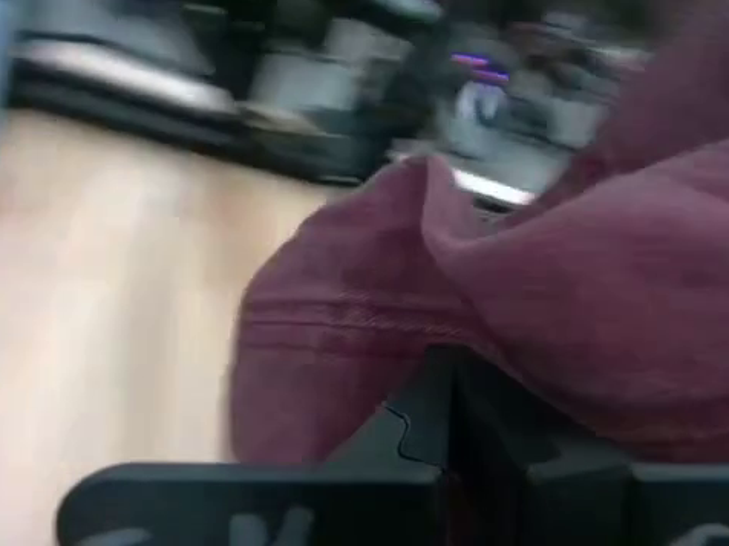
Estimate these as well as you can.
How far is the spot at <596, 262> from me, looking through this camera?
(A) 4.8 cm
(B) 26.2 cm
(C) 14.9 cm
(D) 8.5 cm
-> D
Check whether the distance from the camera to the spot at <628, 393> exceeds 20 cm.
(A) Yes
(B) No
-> B
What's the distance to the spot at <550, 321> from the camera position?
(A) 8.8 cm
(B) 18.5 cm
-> A
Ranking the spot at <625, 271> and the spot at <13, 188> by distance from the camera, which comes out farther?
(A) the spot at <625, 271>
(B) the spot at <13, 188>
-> B
